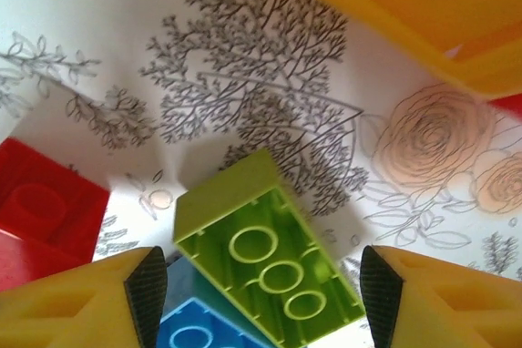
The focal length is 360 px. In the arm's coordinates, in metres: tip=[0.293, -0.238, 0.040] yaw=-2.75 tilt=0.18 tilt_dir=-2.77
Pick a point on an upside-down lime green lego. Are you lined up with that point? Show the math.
Upside-down lime green lego: pixel (272, 264)
Going straight down, the gripper lands at: (260, 248)
Error right in the picture ≈ 0.003 m
Error up in the picture ≈ -0.006 m
Picture right, in the arm's axes = (cos(yaw), sin(yaw)) = (cos(-2.75), sin(-2.75)) = (-0.924, -0.382)
Picture up, in the arm's axes = (-sin(yaw), cos(yaw)) = (0.382, -0.924)
Move = error right × picture right + error up × picture up = 0.003 × (-0.924, -0.382) + (-0.006) × (0.382, -0.924) = (-0.005, 0.004) m
New position = tip + move = (0.293, -0.238) + (-0.005, 0.004) = (0.288, -0.234) m
Distance to move = √((-0.005)² + 0.004²) = 0.006 m
Lined up (within 0.02 m)? 0.006 < 0.02, so yes
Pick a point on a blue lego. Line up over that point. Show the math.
Blue lego: pixel (189, 332)
Going straight down, the gripper lands at: (260, 248)
Error right in the picture ≈ -0.023 m
Error up in the picture ≈ -0.034 m
Picture right, in the arm's axes = (cos(yaw), sin(yaw)) = (cos(-2.75), sin(-2.75)) = (-0.924, -0.382)
Picture up, in the arm's axes = (-sin(yaw), cos(yaw)) = (0.382, -0.924)
Move = error right × picture right + error up × picture up = -0.023 × (-0.924, -0.382) + (-0.034) × (0.382, -0.924) = (0.008, 0.040) m
New position = tip + move = (0.293, -0.238) + (0.008, 0.040) = (0.301, -0.198) m
Distance to move = √(0.008² + 0.040²) = 0.041 m
Lined up already (within 0.02 m)? 0.041 ≥ 0.02, so no
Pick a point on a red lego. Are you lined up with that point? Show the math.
Red lego: pixel (27, 205)
Going straight down, the gripper lands at: (260, 248)
Error right in the picture ≈ -0.055 m
Error up in the picture ≈ 0.022 m
Picture right, in the arm's axes = (cos(yaw), sin(yaw)) = (cos(-2.75), sin(-2.75)) = (-0.924, -0.382)
Picture up, in the arm's axes = (-sin(yaw), cos(yaw)) = (0.382, -0.924)
Move = error right × picture right + error up × picture up = -0.055 × (-0.924, -0.382) + 0.022 × (0.382, -0.924) = (0.059, 0.001) m
New position = tip + move = (0.293, -0.238) + (0.059, 0.001) = (0.352, -0.237) m
Distance to move = √(0.059² + 0.001²) = 0.059 m
Lined up (within 0.02 m)? 0.059 ≥ 0.02, so no
